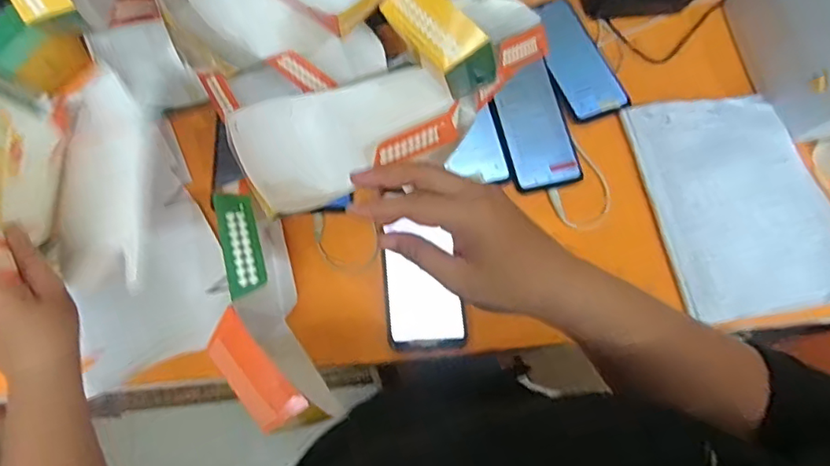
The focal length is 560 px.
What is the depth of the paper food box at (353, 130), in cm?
57.9
